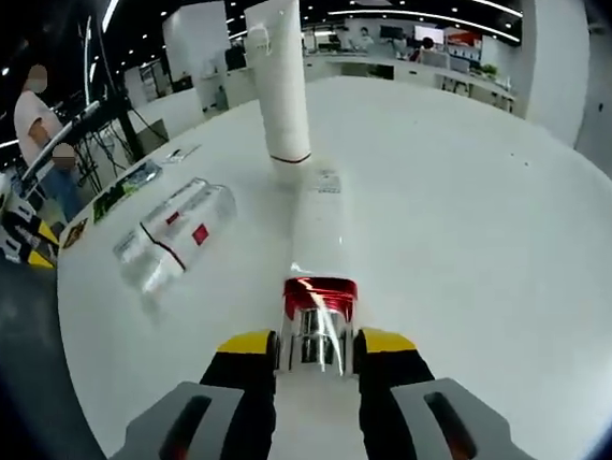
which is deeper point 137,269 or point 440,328 point 137,269
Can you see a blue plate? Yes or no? No
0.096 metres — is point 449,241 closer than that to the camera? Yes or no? No
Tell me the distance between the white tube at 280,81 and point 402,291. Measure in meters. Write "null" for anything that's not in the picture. 0.183
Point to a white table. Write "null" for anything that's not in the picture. 486,225
